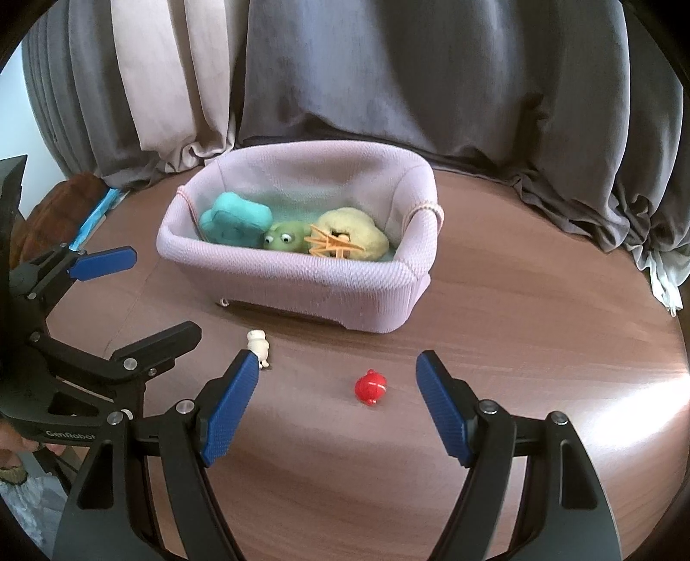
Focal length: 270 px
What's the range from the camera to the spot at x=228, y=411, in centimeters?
7.9 centimeters
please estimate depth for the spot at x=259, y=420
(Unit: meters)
0.195 meters
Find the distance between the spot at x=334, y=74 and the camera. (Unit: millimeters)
310 millimeters
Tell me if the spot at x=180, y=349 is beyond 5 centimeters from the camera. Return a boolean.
true
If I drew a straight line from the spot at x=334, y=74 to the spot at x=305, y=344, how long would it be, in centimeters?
37.7 centimeters
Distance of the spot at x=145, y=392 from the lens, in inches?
8.3 inches
